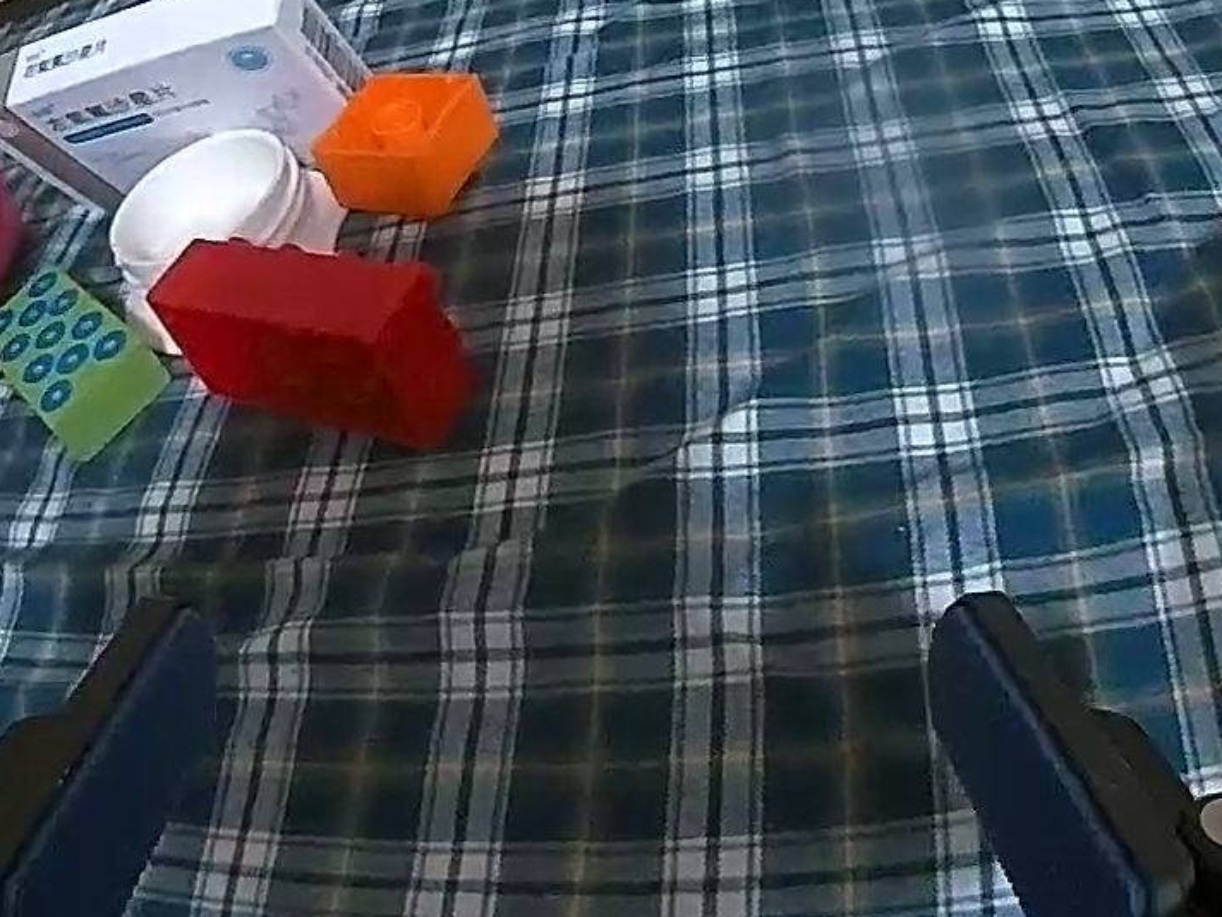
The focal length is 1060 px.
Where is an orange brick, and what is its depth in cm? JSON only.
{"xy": [404, 138], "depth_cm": 24.4}
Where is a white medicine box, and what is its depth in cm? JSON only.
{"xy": [163, 100], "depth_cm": 24.9}
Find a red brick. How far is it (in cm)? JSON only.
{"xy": [318, 340], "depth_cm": 18.9}
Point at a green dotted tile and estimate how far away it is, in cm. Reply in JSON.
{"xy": [69, 358], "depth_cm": 22.9}
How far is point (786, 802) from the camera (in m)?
0.138
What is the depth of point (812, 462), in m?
0.177
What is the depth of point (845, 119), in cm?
23.8
